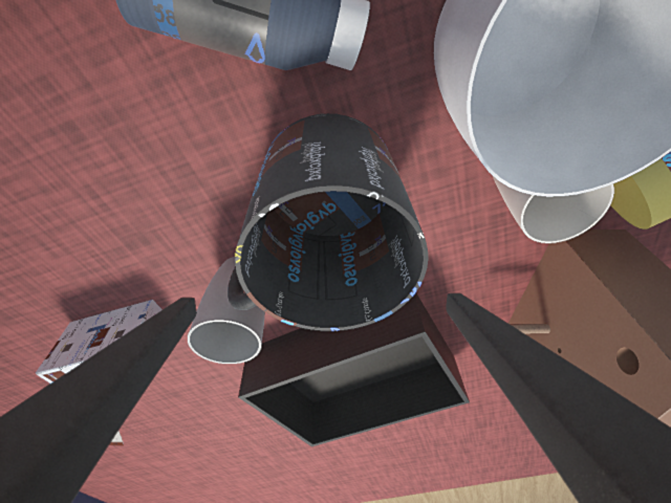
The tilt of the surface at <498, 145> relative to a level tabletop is 84 deg.
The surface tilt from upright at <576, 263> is 0 deg.
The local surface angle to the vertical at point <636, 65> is 6 deg.
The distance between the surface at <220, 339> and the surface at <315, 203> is 5 inches.
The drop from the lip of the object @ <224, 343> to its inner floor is 3 inches.
